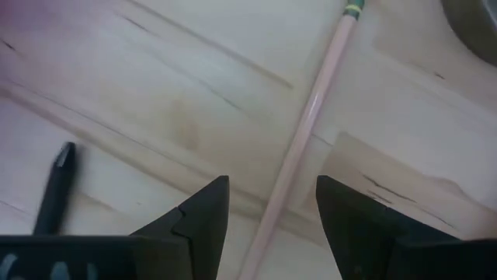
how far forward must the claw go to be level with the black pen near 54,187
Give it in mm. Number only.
8
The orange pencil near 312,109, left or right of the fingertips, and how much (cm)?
right by 2.1
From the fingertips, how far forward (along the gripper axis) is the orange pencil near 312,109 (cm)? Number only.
2.7
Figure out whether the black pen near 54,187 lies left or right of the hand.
left
